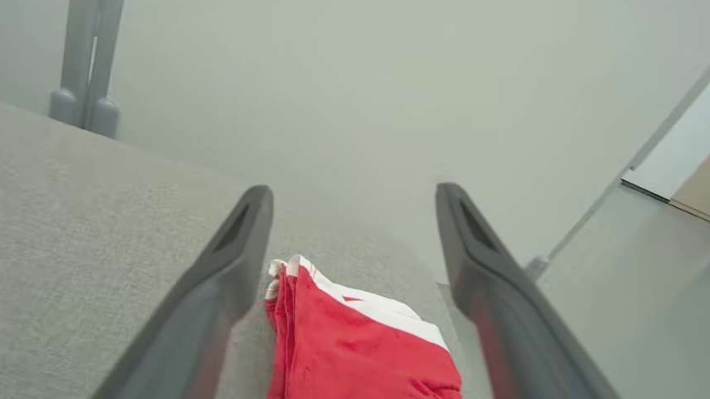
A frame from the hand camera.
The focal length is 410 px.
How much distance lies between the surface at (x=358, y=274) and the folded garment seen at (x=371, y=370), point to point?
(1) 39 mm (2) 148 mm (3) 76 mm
(2)
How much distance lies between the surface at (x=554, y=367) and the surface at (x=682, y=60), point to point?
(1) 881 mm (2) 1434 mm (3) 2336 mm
(1)
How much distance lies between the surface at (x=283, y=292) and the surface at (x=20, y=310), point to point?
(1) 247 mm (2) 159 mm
(2)
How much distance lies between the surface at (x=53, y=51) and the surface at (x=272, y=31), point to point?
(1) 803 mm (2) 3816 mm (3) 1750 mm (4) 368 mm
(4)
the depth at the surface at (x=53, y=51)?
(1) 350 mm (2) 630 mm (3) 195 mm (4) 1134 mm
(2)
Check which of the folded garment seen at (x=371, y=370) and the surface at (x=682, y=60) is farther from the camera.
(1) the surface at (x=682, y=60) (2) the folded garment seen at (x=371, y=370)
(1)
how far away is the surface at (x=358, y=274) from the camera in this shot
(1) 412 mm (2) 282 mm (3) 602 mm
(1)
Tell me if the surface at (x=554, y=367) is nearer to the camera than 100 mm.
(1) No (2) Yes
(2)
